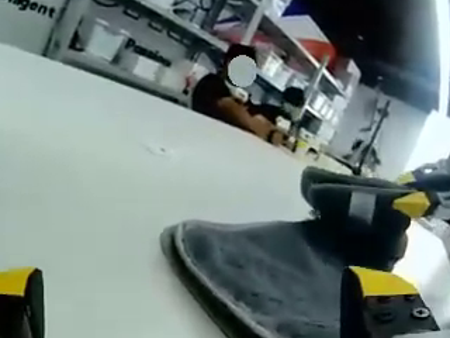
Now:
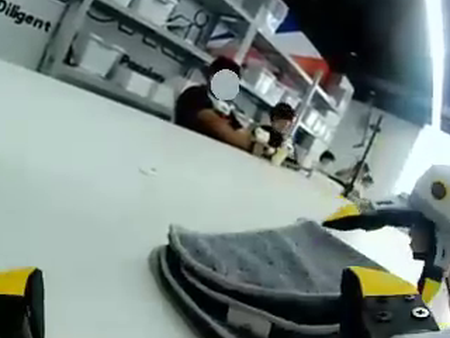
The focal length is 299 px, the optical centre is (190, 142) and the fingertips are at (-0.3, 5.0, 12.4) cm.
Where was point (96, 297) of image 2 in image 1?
[106, 284]
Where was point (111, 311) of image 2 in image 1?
[122, 299]
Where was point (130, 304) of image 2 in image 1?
[140, 293]
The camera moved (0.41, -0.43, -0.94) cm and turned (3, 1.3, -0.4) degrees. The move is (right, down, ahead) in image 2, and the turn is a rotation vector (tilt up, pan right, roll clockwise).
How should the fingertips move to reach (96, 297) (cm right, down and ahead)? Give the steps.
Match in image 1: (106, 284)
Lens distortion: too large to triangulate
Depth ≈ 16.0 cm
Right of the camera ≈ -5.8 cm
Down from the camera ≈ 9.6 cm
From the fingertips = (right, down, depth) - fingertips = (-5.8, 9.6, 16.0) - (-0.3, 5.0, 12.4) = (-5.5, 4.6, 3.6) cm
Between the fingers? no
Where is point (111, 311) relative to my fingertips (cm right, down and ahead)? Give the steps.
Match in image 1: (122, 299)
Lens distortion: too large to triangulate
Depth ≈ 15.4 cm
Right of the camera ≈ -4.7 cm
Down from the camera ≈ 10.2 cm
From the fingertips = (right, down, depth) - fingertips = (-4.7, 10.2, 15.4) - (-0.3, 5.0, 12.4) = (-4.4, 5.2, 3.0) cm
Between the fingers? no
